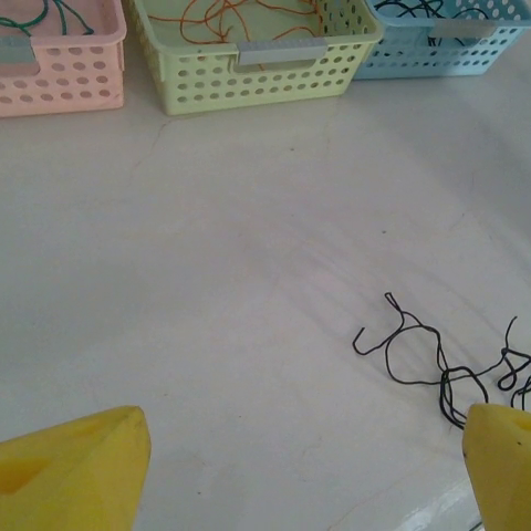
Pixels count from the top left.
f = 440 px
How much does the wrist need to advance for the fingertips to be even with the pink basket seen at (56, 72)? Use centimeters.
28.4 centimeters.

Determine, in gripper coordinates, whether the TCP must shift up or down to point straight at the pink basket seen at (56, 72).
You'd move up.

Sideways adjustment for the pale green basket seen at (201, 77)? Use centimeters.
Estimate: 8.6 centimeters left.

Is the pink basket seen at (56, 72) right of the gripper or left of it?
Left!

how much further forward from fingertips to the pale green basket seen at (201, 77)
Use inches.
About 12.9 inches, forward only.

